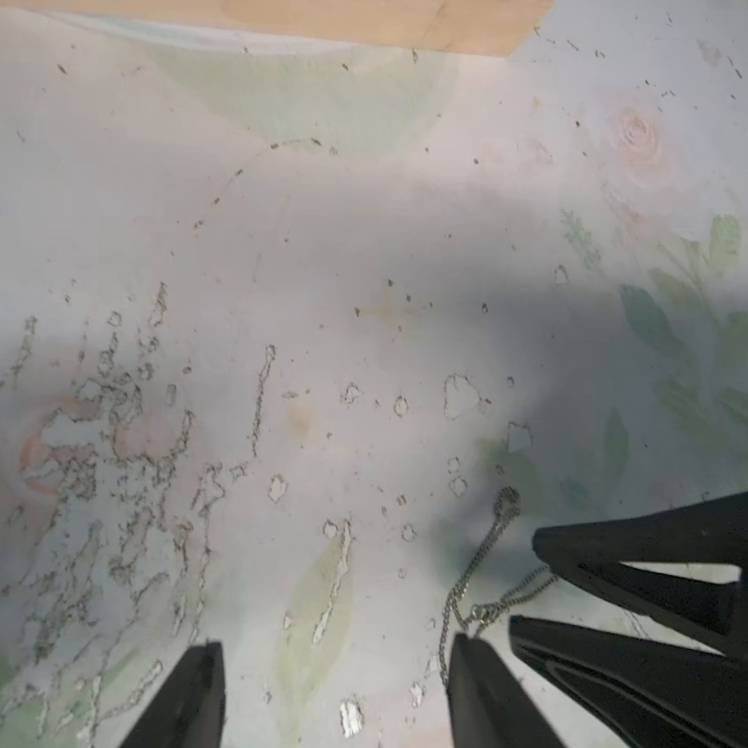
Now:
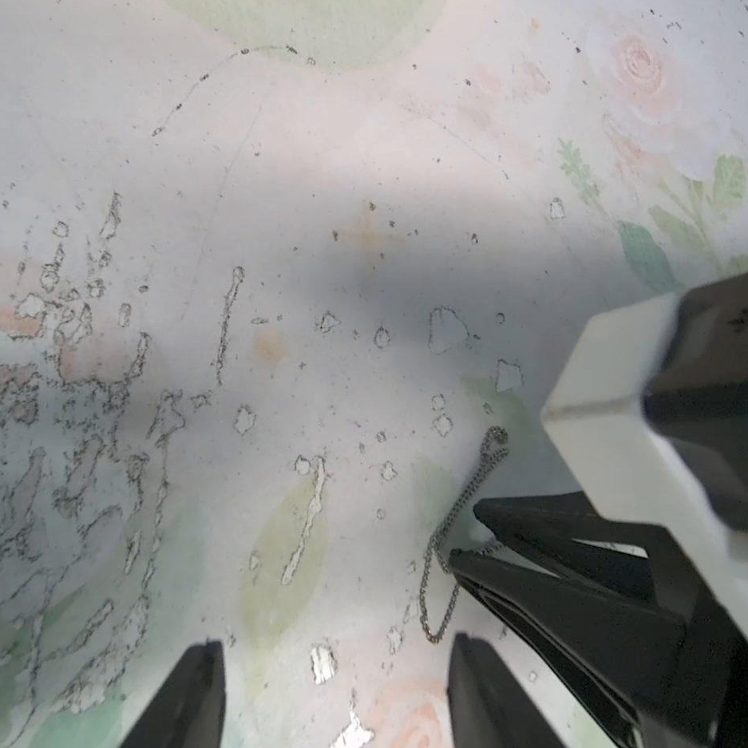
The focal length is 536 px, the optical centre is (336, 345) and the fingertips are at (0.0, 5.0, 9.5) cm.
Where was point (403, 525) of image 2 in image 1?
[423, 583]
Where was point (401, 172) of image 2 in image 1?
[416, 249]
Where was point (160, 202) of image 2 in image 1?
[201, 289]
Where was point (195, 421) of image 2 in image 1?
[233, 491]
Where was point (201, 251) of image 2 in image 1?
[237, 333]
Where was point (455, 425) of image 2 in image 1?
[469, 487]
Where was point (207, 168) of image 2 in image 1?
[241, 255]
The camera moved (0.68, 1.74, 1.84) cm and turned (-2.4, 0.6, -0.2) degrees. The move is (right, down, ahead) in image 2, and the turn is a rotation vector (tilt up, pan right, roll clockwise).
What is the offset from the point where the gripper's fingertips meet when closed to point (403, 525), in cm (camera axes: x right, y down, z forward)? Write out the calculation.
Same point in image 1: (423, 583)
Lens distortion: small, but non-square pixels can throw off triangulation
Depth by eye ≈ 19.6 cm
Right of the camera ≈ 2.5 cm
Down from the camera ≈ 6.1 cm
Offset = (right, down, depth) - fingertips = (2.5, 6.1, 19.6) - (0.0, 5.0, 9.5) = (2.5, 1.1, 10.1) cm
If I closed now, would that point be between the fingertips? no
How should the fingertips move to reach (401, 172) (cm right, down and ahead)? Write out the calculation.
Same point in image 1: (416, 249)
Lens distortion: small, but non-square pixels can throw off triangulation
Depth by eye ≈ 23.2 cm
Right of the camera ≈ 2.8 cm
Down from the camera ≈ -7.0 cm
Offset = (right, down, depth) - fingertips = (2.8, -7.0, 23.2) - (0.0, 5.0, 9.5) = (2.8, -12.0, 13.7) cm
If I closed now, would that point be between the fingertips? no
